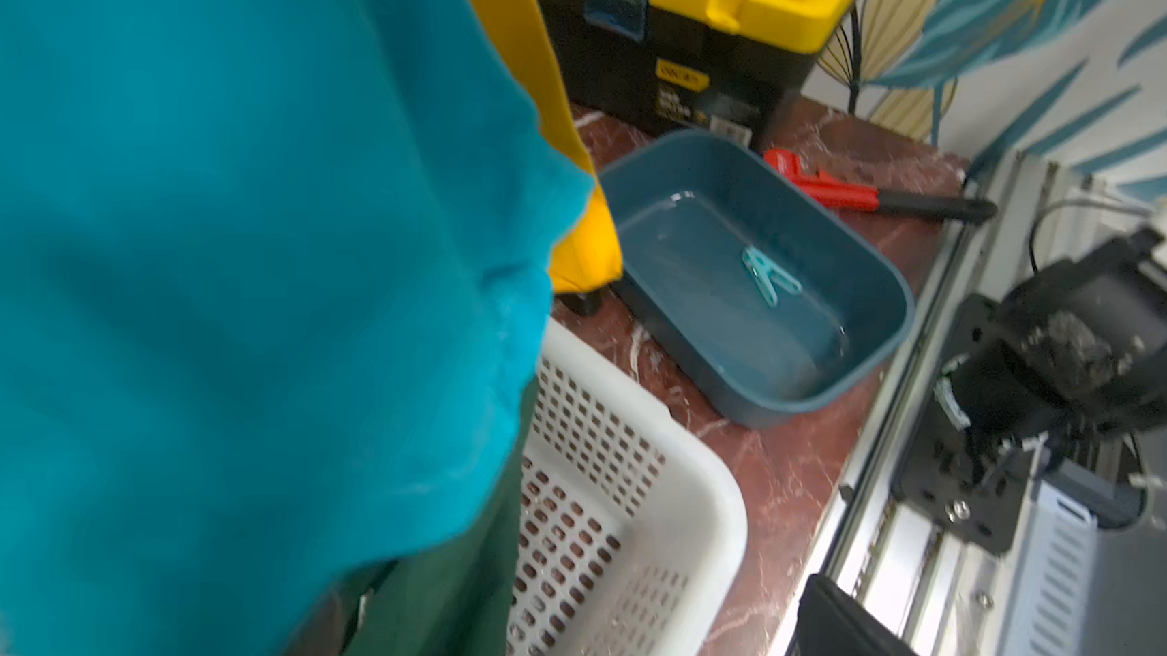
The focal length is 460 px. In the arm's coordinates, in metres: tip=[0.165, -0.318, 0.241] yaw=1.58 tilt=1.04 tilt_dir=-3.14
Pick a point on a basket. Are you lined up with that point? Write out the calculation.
Basket: at (636, 519)
Spot straight below the gripper: (566, 630)
Offset right in the image ~ 0.045 m
Offset up in the image ~ 0.058 m
Image right, in the arm's axes = (cos(yaw), sin(yaw)) = (cos(1.58), sin(1.58)) = (-0.009, 1.000)
Image up, in the arm's axes = (-sin(yaw), cos(yaw)) = (-1.000, -0.009)
Move = offset right * image right + offset up * image up = 0.045 * (-0.009, 1.000) + 0.058 * (-1.000, -0.009) = (-0.058, 0.044) m
New position = tip + move = (0.165, -0.318) + (-0.058, 0.044) = (0.107, -0.274) m
Distance to move = sqrt((-0.058)**2 + 0.044**2) = 0.073 m
Lined up (within 0.02 m)? 0.073 >= 0.02, so no
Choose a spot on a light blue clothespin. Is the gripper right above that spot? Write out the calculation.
Light blue clothespin: at (768, 275)
Spot straight below the gripper: (566, 630)
Offset right in the image ~ 0.181 m
Offset up in the image ~ 0.255 m
Image right, in the arm's axes = (cos(yaw), sin(yaw)) = (cos(1.58), sin(1.58)) = (-0.009, 1.000)
Image up, in the arm's axes = (-sin(yaw), cos(yaw)) = (-1.000, -0.009)
Move = offset right * image right + offset up * image up = 0.181 * (-0.009, 1.000) + 0.255 * (-1.000, -0.009) = (-0.257, 0.179) m
New position = tip + move = (0.165, -0.318) + (-0.257, 0.179) = (-0.092, -0.139) m
Distance to move = sqrt((-0.257)**2 + 0.179**2) = 0.313 m
Lined up (within 0.02 m)? 0.313 >= 0.02, so no
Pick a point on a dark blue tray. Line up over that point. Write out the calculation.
Dark blue tray: at (700, 201)
Spot straight below the gripper: (566, 630)
Offset right in the image ~ 0.133 m
Offset up in the image ~ 0.342 m
Image right, in the arm's axes = (cos(yaw), sin(yaw)) = (cos(1.58), sin(1.58)) = (-0.009, 1.000)
Image up, in the arm's axes = (-sin(yaw), cos(yaw)) = (-1.000, -0.009)
Move = offset right * image right + offset up * image up = 0.133 * (-0.009, 1.000) + 0.342 * (-1.000, -0.009) = (-0.343, 0.130) m
New position = tip + move = (0.165, -0.318) + (-0.343, 0.130) = (-0.178, -0.188) m
Distance to move = sqrt((-0.343)**2 + 0.130**2) = 0.367 m
Lined up before the move (within 0.02 m)? 0.367 >= 0.02, so no
